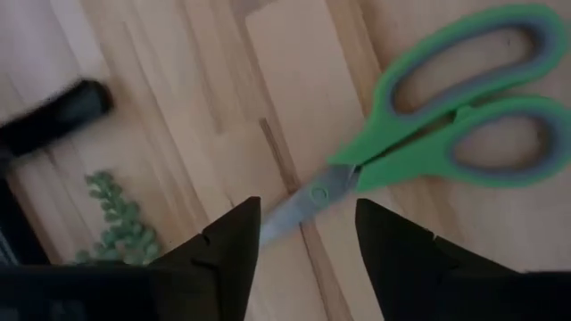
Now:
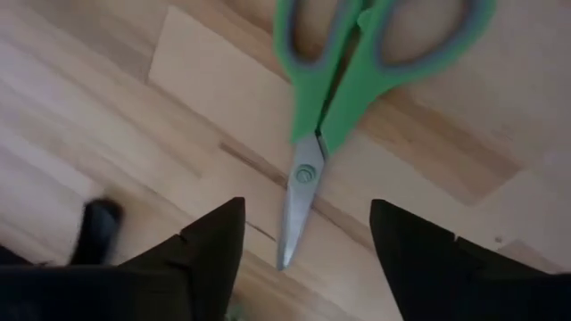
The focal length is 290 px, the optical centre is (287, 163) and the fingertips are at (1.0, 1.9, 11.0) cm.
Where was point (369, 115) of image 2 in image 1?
[406, 183]
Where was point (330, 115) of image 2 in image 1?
[379, 162]
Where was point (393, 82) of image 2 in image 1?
[445, 172]
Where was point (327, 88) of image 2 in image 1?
[395, 141]
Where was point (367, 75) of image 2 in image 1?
[433, 154]
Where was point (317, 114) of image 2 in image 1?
[369, 155]
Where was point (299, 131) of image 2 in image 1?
[342, 157]
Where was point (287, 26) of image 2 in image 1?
[401, 74]
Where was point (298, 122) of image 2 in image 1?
[347, 150]
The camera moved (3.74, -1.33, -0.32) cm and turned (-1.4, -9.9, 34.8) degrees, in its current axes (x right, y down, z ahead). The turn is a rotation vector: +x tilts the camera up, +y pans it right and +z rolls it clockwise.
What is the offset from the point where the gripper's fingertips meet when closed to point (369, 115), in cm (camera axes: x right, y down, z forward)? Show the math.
Match in image 1: (406, 183)
Lens distortion: small
Corrected for the turn = (406, 183) rotated by (1.4, 9.9, -34.8) degrees = (454, 84)
Parallax in x = 454 - 369 = 85 px
Pixels from centre = 454 - 287 = 167 px
Depth = (focal length * move right - pixels from centre * move ahead) / parallax = (290 * 3.74 - 167 * (-0.32)) / 85 = (1084.6 - (-53.44)) / 85 = 1138.04 / 85 = 13.4 cm
Right of the camera = (x - centre x) * depth / focal length = (369 - 287) * 13.4 / 290 = 3.8 cm
Down from the camera = (y - centre y) * depth / focal length = (115 - 163) * 13.4 / 290 = -2.2 cm
Offset = (right, down, depth) - fingertips = (3.8, -2.2, 13.4) - (1.0, 1.9, 11.0) = (2.8, -4.1, 2.4) cm
Would the fingertips close on that exact spot? no
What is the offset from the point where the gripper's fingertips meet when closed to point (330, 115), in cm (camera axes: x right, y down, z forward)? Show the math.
Match in image 1: (379, 162)
Lens distortion: small
Corrected for the turn = (379, 162) rotated by (1.4, 9.9, -34.8) degrees = (414, 83)
Parallax in x = 414 - 330 = 84 px
Pixels from centre = 414 - 287 = 127 px
Depth = (focal length * move right - pixels from centre * move ahead) / parallax = (290 * 3.74 - 127 * (-0.32)) / 84 = (1084.6 - (-40.64)) / 84 = 1125.24 / 84 = 13.4 cm
Right of the camera = (x - centre x) * depth / focal length = (330 - 287) * 13.4 / 290 = 2.0 cm
Down from the camera = (y - centre y) * depth / focal length = (115 - 163) * 13.4 / 290 = -2.2 cm
Offset = (right, down, depth) - fingertips = (2.0, -2.2, 13.4) - (1.0, 1.9, 11.0) = (1.0, -4.1, 2.4) cm
Would the fingertips close on that exact spot? no
